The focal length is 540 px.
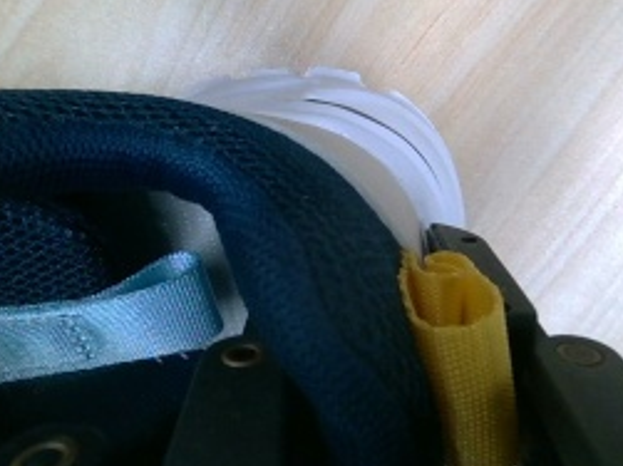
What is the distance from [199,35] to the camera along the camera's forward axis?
0.165 meters

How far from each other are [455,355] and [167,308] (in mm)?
47

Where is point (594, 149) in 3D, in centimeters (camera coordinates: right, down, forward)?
(9.2, -2.7, 17.2)

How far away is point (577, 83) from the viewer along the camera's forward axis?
0.167 m

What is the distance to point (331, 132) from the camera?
5.34 inches

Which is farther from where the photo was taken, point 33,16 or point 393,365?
point 33,16

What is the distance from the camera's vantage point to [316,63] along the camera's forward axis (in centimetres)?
16.7

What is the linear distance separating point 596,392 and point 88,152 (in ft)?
0.247

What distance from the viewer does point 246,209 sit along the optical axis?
7.6 cm

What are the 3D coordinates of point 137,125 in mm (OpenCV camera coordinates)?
(-25, -16, 80)

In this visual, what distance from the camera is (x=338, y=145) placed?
0.135 metres

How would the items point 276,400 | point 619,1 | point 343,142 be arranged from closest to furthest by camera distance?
point 276,400
point 343,142
point 619,1

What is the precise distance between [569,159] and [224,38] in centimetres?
11.6

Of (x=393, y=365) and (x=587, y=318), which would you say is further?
(x=587, y=318)

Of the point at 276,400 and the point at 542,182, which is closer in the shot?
the point at 276,400

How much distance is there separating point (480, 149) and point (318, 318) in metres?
0.121

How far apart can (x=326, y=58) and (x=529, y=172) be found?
2.96 inches

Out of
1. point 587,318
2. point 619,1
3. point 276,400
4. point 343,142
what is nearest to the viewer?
point 276,400

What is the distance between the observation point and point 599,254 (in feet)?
0.590

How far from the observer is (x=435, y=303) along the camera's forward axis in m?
0.077

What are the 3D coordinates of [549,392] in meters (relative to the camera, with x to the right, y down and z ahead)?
(0.030, 0.020, 0.065)

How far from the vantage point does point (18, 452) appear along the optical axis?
60 millimetres

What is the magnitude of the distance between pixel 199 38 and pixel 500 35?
0.302ft
